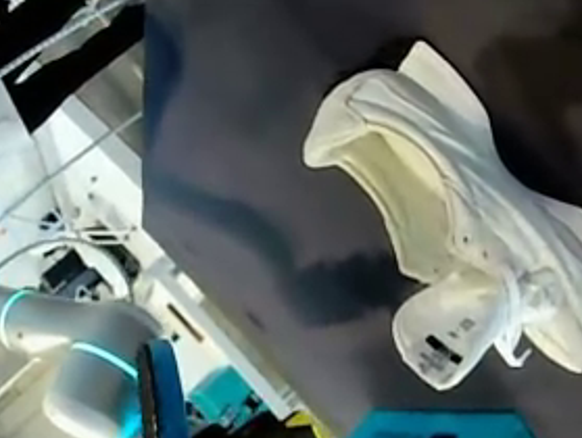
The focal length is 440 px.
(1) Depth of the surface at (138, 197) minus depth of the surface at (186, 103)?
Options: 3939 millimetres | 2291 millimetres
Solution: 2291 millimetres
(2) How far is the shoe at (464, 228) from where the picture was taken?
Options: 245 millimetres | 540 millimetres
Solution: 245 millimetres
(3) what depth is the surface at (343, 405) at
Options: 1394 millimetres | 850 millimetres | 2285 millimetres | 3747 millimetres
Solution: 850 millimetres
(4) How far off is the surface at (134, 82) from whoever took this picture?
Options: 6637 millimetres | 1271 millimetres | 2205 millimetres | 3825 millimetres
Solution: 2205 millimetres
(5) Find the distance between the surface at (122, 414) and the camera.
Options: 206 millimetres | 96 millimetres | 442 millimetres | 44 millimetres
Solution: 442 millimetres
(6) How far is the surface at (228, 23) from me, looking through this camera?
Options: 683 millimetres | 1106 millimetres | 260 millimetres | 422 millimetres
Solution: 422 millimetres
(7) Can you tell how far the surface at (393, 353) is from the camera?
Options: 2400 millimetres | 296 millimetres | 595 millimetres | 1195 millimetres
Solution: 595 millimetres
